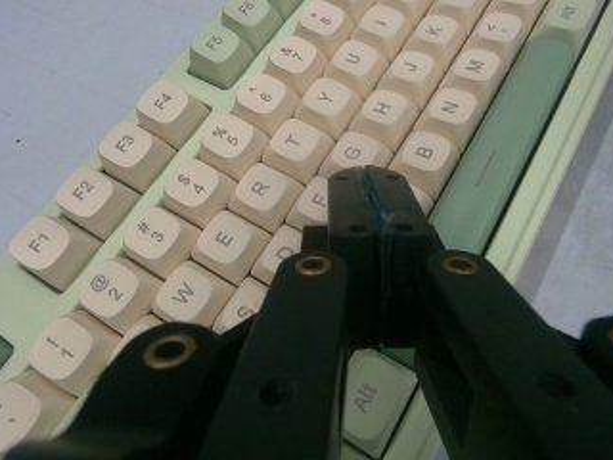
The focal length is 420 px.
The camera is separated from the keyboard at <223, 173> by 13 cm.
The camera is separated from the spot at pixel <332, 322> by 6 cm.
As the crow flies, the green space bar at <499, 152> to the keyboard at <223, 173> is 8 cm.
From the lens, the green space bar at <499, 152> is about 12 cm away.
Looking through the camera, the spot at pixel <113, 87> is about 21 cm away.
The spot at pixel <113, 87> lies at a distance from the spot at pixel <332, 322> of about 19 cm.
